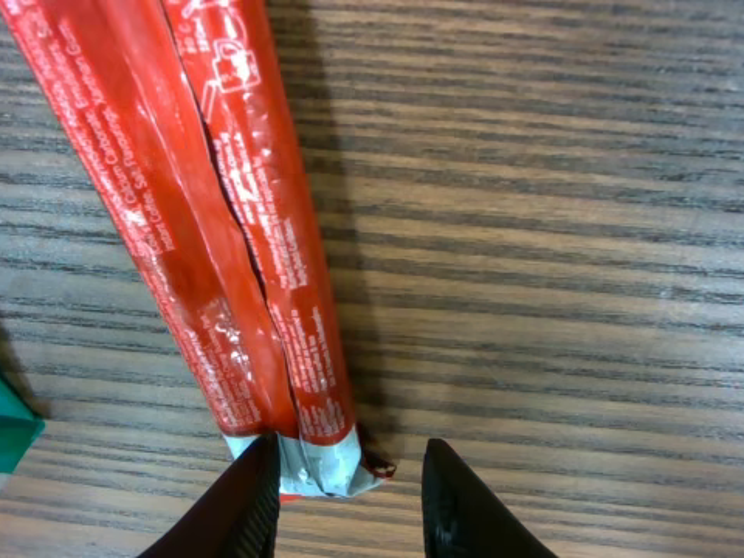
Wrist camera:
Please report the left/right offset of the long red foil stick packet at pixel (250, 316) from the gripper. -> 16 mm to the left
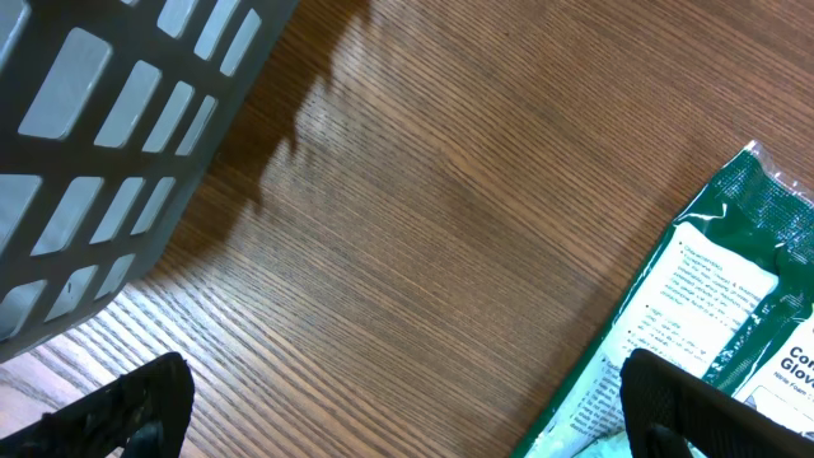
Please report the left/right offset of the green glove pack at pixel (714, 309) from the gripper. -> 146 mm to the right
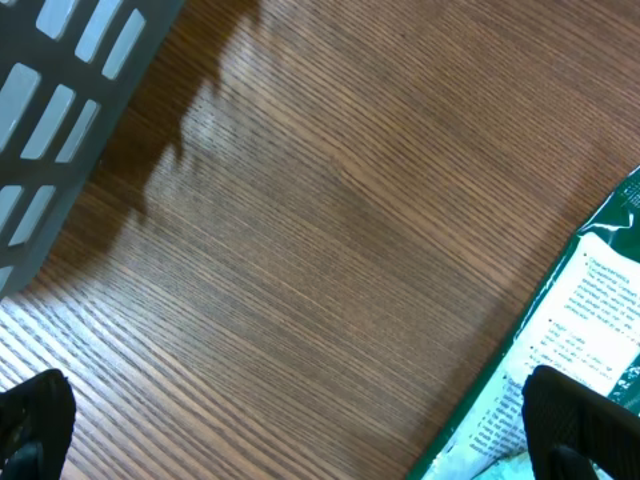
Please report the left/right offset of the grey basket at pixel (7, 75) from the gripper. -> 84 mm to the left
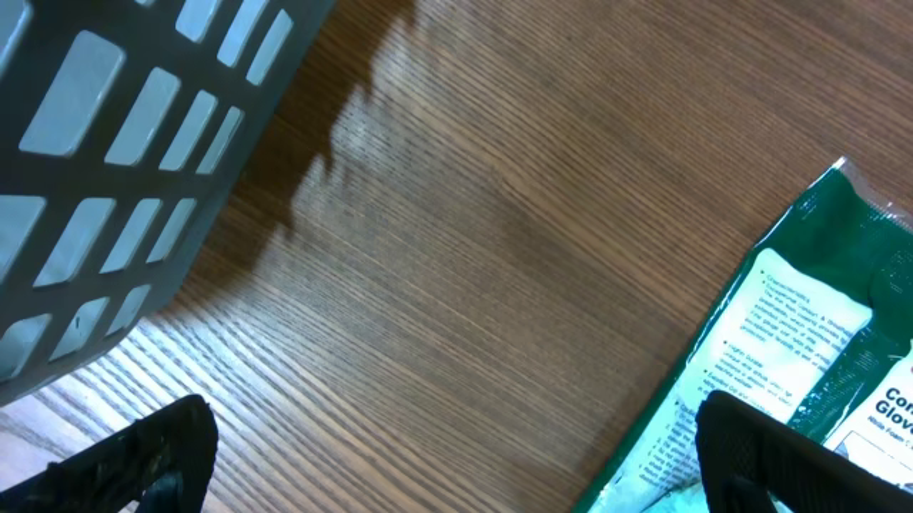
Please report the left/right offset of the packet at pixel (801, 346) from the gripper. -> 146 mm to the right
